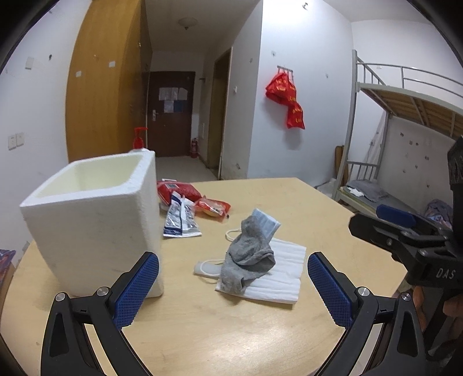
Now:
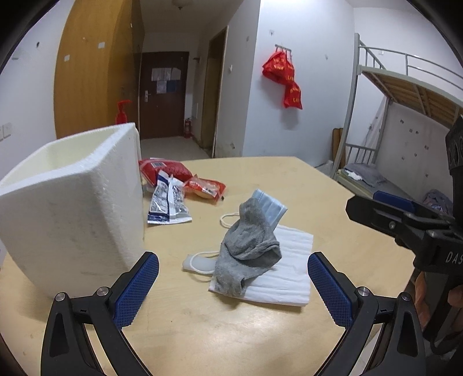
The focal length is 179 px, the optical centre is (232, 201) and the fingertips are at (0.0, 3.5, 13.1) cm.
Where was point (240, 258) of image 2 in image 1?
[241, 263]
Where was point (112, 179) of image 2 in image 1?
[145, 200]
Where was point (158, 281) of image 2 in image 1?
[173, 283]
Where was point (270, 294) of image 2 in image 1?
[266, 293]
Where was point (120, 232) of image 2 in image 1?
[149, 240]
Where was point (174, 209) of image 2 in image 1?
[186, 225]
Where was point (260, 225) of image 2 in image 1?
[258, 237]
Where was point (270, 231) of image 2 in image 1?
[265, 242]
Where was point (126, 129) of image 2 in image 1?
[149, 157]
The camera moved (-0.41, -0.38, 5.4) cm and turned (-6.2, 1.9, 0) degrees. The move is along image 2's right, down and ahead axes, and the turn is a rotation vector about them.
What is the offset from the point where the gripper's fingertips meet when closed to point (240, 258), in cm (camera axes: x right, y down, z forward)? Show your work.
Same point in image 1: (241, 263)
Lens distortion: too large to triangulate
Depth by eye ~ 20.5 cm
Right of the camera ~ 1.0 cm
Down from the camera ~ 6.8 cm
From the fingertips = (right, down, depth) - fingertips = (1.0, 6.8, 20.5) - (0.0, 3.5, 13.1) = (1.0, 3.3, 7.4) cm
Is that point where the fingertips would close? no
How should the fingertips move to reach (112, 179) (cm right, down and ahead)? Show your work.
Same point in image 1: (145, 200)
Lens distortion: too large to triangulate
Depth by eye ~ 11.3 cm
Right of the camera ~ -9.2 cm
Down from the camera ~ -1.7 cm
From the fingertips = (right, down, depth) - fingertips = (-9.2, -1.7, 11.3) - (0.0, 3.5, 13.1) = (-9.2, -5.2, -1.8) cm
Is that point where the fingertips would close? no
